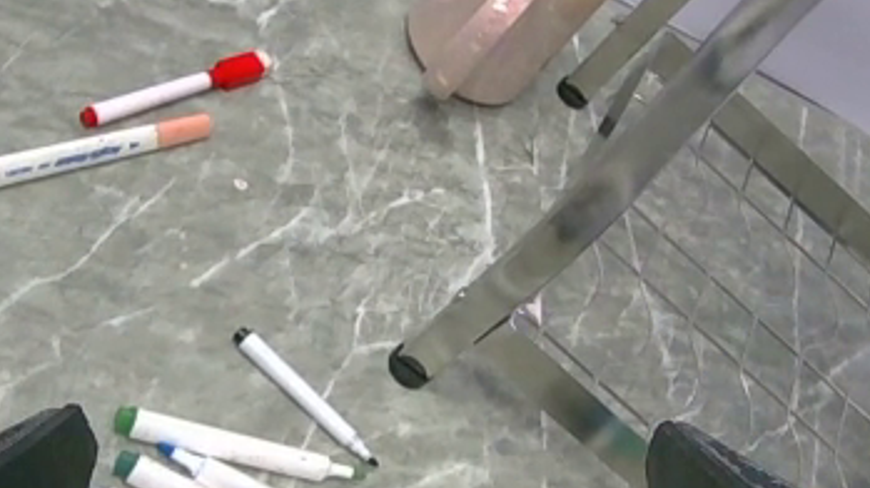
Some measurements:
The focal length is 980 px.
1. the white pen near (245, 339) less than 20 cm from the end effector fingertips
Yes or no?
No.
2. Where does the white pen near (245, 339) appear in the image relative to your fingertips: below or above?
Above.
